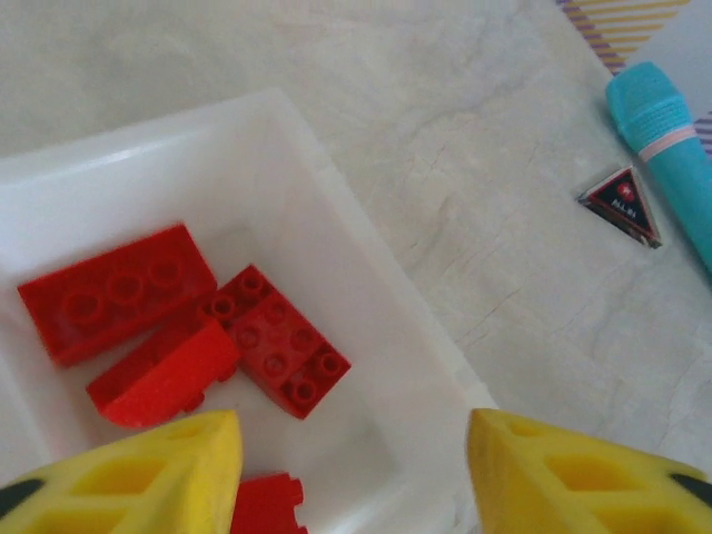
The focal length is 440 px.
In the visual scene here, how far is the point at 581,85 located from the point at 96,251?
1.250 ft

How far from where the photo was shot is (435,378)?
0.471 ft

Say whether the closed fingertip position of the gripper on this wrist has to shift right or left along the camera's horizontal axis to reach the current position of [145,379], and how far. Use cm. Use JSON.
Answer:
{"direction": "left", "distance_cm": 7.3}

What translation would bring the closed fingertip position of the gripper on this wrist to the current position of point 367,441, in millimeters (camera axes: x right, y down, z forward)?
(7, 43, 105)

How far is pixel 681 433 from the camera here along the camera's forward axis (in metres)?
0.26

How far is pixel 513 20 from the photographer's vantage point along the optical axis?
1.208 feet

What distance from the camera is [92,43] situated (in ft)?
0.77

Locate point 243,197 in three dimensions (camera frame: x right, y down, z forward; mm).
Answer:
(-48, -32, 198)

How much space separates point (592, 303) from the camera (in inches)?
10.81

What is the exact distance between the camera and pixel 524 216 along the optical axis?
0.28 m

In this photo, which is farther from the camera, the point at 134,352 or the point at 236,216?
the point at 236,216

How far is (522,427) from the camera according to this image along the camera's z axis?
3.14 inches

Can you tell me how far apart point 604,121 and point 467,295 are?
0.729 feet

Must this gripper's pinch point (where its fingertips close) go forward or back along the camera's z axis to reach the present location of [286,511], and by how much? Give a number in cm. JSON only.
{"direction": "forward", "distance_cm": 5.7}

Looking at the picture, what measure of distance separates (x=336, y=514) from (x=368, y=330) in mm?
82

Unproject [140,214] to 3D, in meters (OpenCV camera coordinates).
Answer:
(-0.078, -0.020, 0.163)

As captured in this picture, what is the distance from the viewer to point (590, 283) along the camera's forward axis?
0.919ft

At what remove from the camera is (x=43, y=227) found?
0.447 feet

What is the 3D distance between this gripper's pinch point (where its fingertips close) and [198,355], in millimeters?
92

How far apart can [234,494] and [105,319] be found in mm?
104

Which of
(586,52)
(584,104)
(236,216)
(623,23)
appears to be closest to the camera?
(236,216)

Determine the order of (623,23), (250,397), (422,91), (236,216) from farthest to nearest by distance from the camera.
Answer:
(623,23) > (422,91) > (236,216) > (250,397)

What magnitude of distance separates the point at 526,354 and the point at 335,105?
0.613 ft

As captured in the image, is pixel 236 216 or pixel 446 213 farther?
pixel 446 213

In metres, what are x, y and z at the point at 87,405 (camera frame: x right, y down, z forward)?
(-0.102, 0.053, 0.169)

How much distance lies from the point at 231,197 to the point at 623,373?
0.809ft

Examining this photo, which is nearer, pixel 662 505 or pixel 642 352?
pixel 662 505
